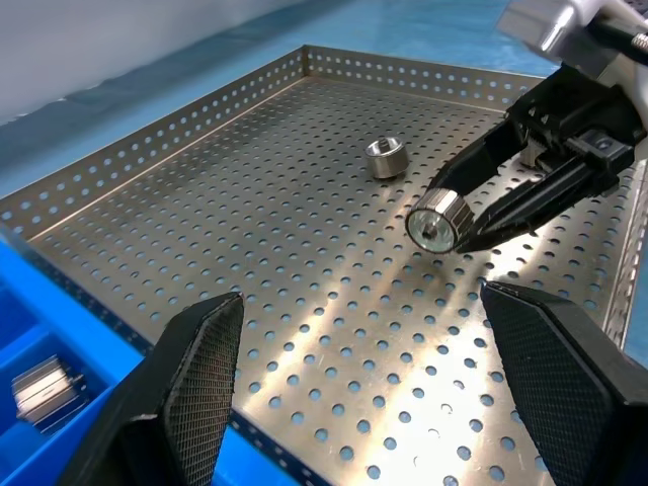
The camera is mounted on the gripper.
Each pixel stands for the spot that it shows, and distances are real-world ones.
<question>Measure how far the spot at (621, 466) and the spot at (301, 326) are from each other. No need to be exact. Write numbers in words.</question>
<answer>Nineteen centimetres.</answer>
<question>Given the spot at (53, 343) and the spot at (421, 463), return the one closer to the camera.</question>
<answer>The spot at (421, 463).</answer>
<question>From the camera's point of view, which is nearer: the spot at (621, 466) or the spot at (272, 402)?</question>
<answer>The spot at (621, 466).</answer>
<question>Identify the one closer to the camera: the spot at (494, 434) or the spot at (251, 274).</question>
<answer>The spot at (494, 434).</answer>
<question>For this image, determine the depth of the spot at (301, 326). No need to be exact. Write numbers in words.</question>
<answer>Twenty-four centimetres.</answer>
